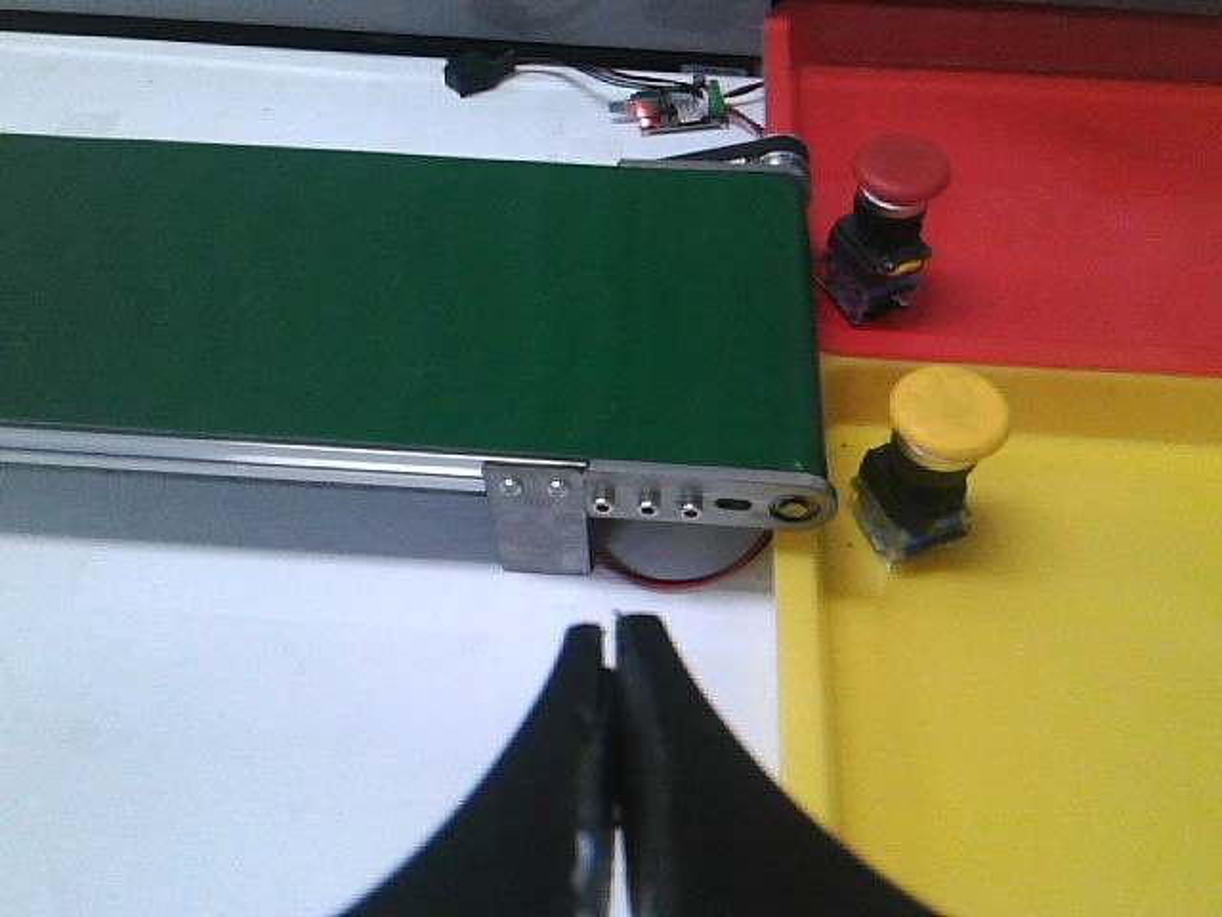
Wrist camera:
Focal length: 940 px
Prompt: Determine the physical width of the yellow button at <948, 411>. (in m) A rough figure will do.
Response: 0.04 m or so.

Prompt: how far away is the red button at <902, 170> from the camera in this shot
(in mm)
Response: I'd say 368 mm.

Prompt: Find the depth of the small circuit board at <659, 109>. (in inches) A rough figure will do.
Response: Maybe 20 in.

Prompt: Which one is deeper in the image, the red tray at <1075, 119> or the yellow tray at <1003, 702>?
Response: The red tray, I'd say.

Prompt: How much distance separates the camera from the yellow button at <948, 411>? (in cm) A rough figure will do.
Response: Estimated at 30 cm.

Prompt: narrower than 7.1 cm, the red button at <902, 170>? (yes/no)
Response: yes

